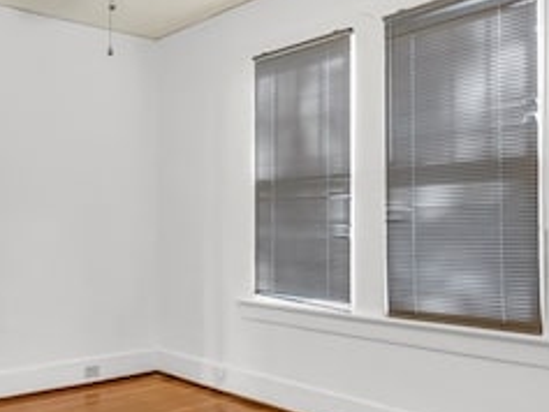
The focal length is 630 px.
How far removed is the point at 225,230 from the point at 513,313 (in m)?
2.09

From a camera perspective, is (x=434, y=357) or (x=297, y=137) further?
(x=297, y=137)

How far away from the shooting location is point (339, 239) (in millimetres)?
4057

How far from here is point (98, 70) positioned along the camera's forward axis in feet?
16.0

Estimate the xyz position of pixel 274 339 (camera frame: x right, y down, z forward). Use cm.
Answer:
(-2, 91, 432)

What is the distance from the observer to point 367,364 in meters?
3.83

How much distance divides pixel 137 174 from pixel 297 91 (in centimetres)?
156

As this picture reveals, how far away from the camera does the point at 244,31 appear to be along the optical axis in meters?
4.63

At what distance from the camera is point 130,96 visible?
16.8 feet

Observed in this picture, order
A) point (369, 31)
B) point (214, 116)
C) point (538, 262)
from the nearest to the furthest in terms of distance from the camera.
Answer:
point (538, 262) → point (369, 31) → point (214, 116)

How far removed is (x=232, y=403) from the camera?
4322mm

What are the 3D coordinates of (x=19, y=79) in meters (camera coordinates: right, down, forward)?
(-1.84, -0.91, 4.36)

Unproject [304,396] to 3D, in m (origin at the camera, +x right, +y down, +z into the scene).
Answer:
(0.17, 1.22, 4.08)

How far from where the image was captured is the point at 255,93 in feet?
15.0

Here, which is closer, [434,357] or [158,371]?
[434,357]

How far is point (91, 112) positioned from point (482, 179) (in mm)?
2870

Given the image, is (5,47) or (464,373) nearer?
(464,373)

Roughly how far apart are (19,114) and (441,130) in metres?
2.79

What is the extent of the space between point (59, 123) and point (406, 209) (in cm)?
257

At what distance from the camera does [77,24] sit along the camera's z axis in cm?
473

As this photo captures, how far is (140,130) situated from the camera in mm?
5149

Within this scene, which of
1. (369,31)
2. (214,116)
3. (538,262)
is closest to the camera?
(538,262)

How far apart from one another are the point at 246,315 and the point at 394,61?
6.33ft
